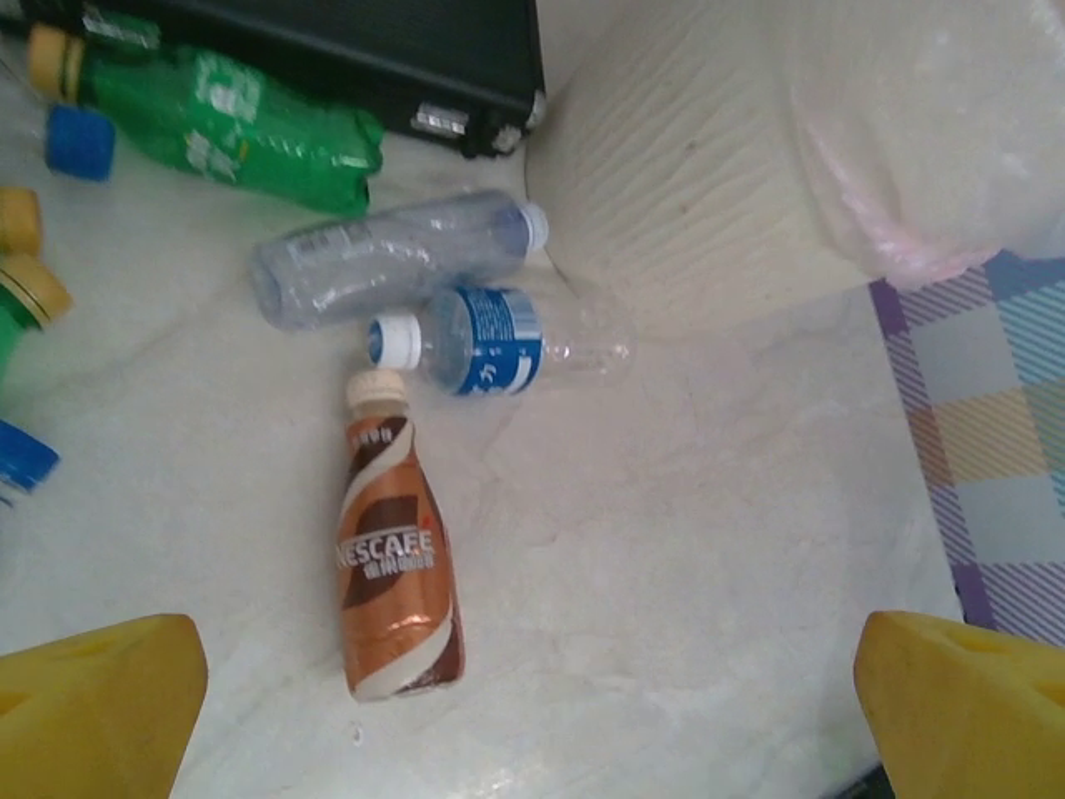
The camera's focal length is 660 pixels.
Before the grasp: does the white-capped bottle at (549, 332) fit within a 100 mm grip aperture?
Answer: yes
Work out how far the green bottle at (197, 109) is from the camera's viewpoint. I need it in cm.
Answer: 30.7 cm
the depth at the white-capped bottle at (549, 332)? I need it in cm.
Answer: 37.7 cm
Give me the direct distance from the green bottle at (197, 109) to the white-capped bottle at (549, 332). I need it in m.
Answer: 0.209 m
